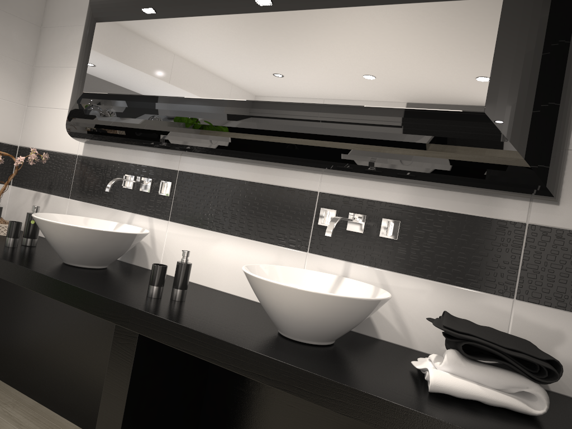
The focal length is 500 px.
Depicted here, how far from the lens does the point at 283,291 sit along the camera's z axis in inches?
63.4

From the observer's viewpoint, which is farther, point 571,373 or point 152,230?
point 152,230

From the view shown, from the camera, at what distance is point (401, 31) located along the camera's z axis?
184 cm

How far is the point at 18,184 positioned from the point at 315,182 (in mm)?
2269

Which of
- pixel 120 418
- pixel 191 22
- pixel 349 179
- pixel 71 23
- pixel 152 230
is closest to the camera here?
pixel 120 418

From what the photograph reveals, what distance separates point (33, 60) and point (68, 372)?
213 cm

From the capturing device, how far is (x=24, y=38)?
3361 mm

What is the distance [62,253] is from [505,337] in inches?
76.1

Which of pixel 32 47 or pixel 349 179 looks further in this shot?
pixel 32 47

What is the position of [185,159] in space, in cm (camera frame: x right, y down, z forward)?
(-54, -21, 265)

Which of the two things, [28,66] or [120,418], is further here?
[28,66]

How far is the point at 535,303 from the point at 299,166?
3.47 ft

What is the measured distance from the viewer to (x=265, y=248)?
2.34 metres

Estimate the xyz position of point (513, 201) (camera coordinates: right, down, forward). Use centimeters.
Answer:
(84, 1, 183)

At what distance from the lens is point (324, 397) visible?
1.41 metres

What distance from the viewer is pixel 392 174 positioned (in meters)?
1.93

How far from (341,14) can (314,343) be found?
49.9 inches

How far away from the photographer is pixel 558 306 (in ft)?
5.63

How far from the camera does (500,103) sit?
1643mm

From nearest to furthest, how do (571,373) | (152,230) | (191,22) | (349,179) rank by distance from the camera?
(571,373) → (349,179) → (191,22) → (152,230)

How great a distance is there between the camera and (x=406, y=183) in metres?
1.98

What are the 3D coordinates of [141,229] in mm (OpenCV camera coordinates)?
(-785, 168, 2681)

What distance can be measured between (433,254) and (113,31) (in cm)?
200
